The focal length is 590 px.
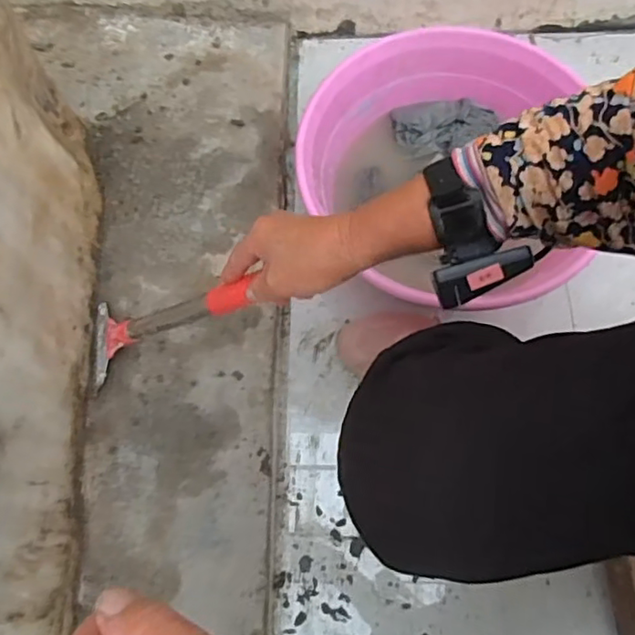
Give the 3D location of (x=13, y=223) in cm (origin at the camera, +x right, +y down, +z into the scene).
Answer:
(-25.9, -8.5, 51.1)

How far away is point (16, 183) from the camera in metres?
0.513

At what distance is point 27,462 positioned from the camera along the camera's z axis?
1.783ft

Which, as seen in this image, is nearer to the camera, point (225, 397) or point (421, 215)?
point (421, 215)

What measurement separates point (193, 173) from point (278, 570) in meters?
0.479

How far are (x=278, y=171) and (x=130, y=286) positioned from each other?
0.231m

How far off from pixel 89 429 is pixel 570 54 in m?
0.803

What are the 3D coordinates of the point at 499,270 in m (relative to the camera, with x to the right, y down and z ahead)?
(0.123, -0.034, 0.389)

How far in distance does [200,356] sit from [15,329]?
0.211 metres

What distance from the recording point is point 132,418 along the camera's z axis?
26.18 inches

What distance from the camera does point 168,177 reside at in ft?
2.456

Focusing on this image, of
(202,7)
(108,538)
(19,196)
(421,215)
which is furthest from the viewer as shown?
(202,7)

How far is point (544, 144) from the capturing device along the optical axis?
330mm

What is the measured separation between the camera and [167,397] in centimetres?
67.3

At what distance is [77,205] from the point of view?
646 millimetres

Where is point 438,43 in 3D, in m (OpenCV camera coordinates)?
(0.152, -0.345, 0.695)

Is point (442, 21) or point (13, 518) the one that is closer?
point (13, 518)

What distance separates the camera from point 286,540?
69.3 centimetres

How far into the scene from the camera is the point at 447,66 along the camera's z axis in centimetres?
72.6

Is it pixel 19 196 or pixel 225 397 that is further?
pixel 225 397

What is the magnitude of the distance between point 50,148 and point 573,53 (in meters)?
0.709

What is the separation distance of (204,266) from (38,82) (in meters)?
0.261

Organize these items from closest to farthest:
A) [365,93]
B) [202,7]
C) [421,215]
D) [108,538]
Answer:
[421,215] < [108,538] < [365,93] < [202,7]
